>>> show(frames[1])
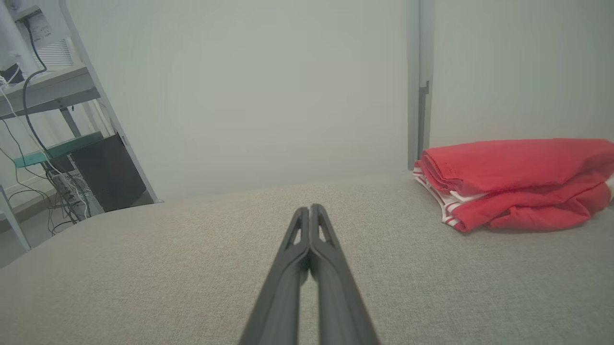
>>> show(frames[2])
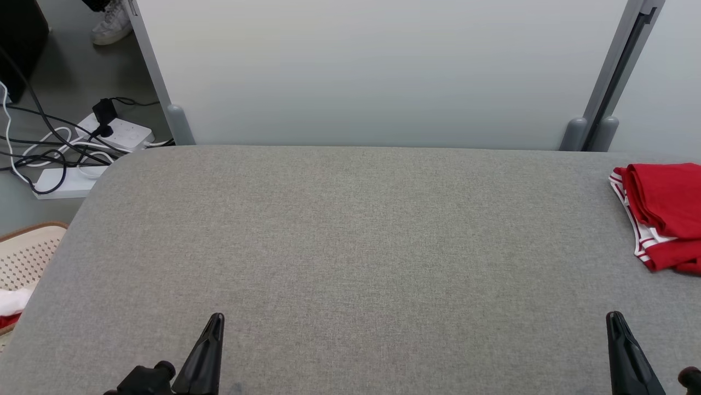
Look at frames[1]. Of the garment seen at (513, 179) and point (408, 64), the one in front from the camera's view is the garment seen at (513, 179).
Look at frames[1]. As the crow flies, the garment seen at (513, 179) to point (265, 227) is 35.5 cm.
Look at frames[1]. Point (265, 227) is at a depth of 39.8 cm.
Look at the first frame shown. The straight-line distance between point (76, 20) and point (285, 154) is 74.3 cm.
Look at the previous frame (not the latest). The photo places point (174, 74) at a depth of 75.0 cm.
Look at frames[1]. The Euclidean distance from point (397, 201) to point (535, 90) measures 66.7 cm.
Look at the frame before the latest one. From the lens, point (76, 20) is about 66.5 cm away.
